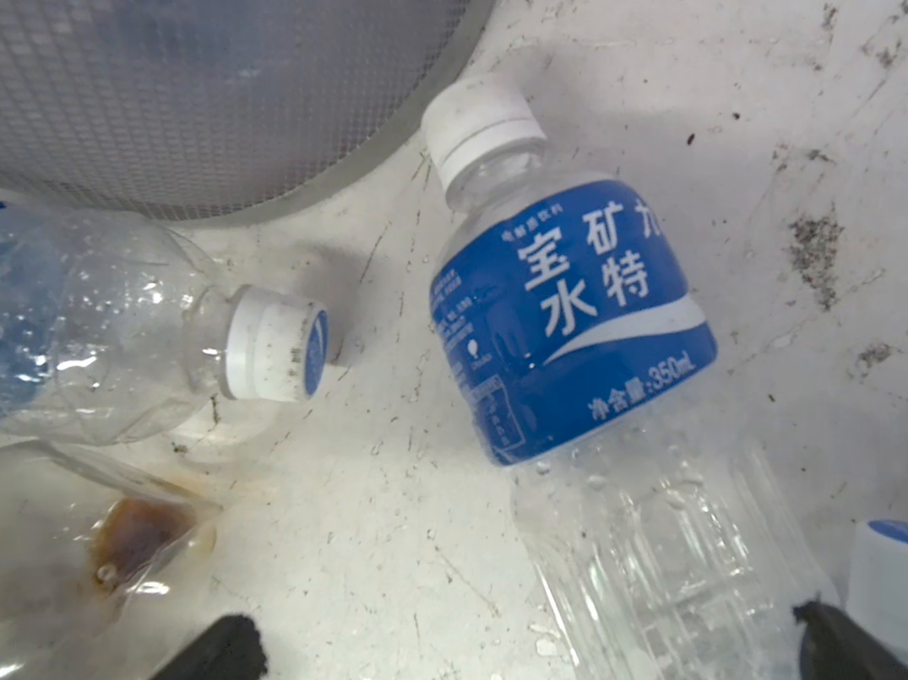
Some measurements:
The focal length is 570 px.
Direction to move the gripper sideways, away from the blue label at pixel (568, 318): left.
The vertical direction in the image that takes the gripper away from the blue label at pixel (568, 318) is down.
